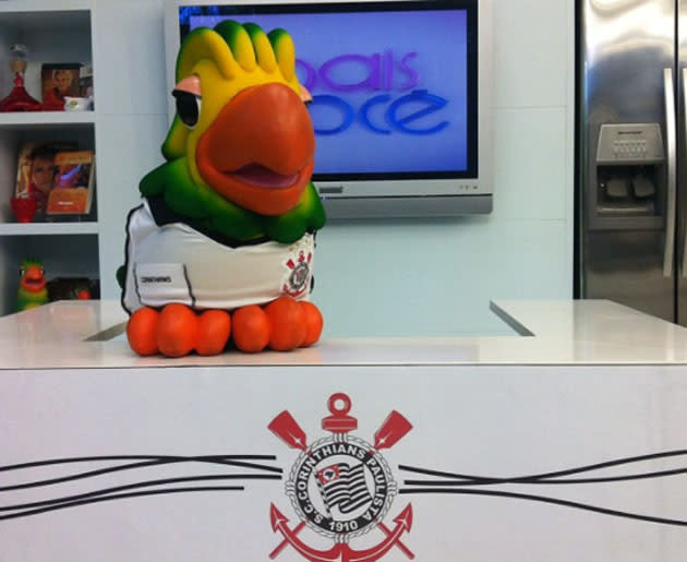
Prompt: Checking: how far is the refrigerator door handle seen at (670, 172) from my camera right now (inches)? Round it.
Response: 159 in.

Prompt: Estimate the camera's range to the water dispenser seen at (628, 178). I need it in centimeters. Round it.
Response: 416 cm.

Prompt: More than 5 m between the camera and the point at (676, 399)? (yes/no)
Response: No.

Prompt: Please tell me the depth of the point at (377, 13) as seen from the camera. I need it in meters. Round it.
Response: 4.12 m.

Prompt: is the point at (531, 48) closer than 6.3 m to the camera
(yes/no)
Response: Yes.

